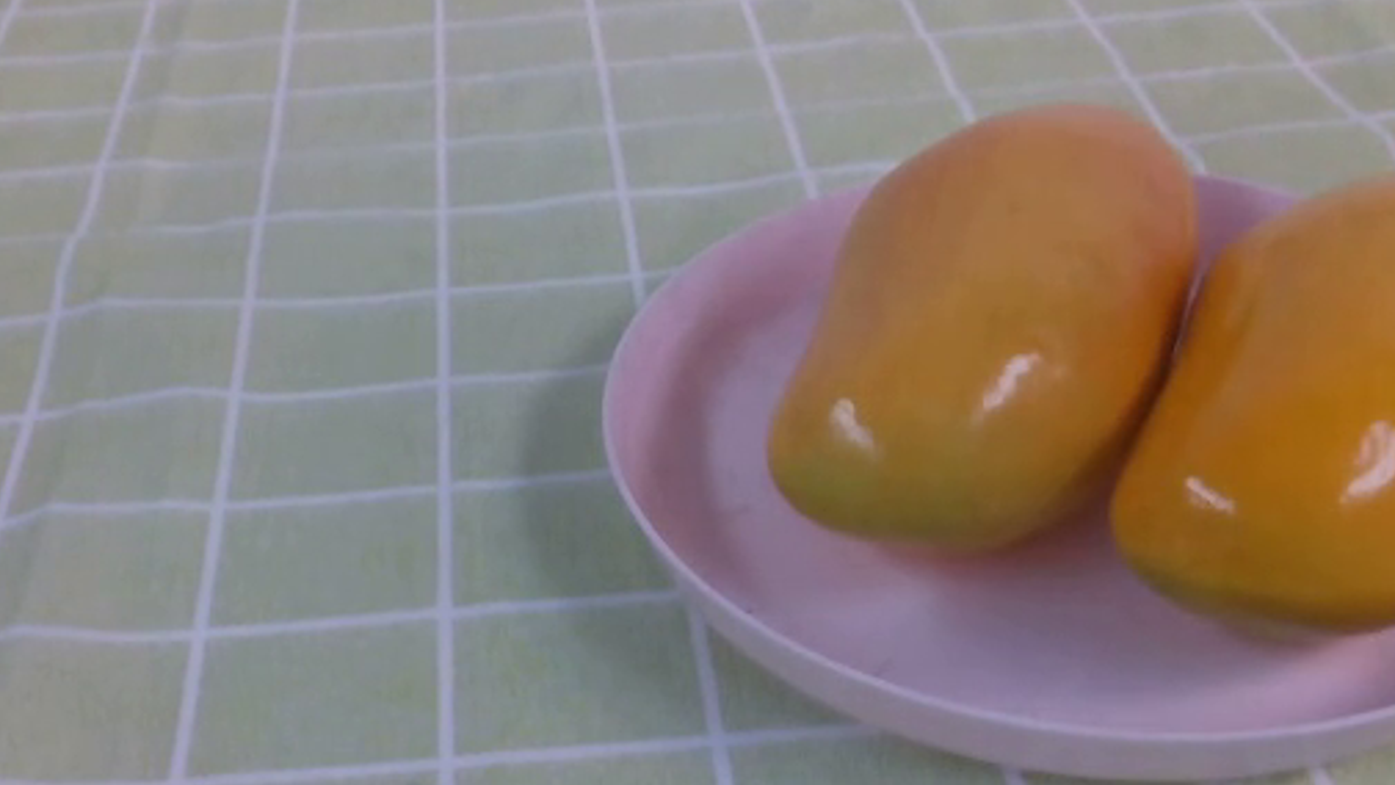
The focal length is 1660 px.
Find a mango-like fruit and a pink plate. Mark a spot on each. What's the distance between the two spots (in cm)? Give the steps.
Mango-like fruit: at (979, 369), depth: about 28.5 cm
Pink plate: at (1034, 659), depth: about 29.5 cm
Difference in the image plane: about 5.1 cm
Depth difference = 29.5 - 28.5 = 1.0 cm
Straight-line distance = sqrt(difference in the image plane^2 + depth difference^2) = sqrt(5.1^2 + 1.0^2) = 5.2 cm
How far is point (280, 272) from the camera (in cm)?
42.1
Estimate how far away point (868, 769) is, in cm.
28.0
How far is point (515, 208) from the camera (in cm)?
43.6
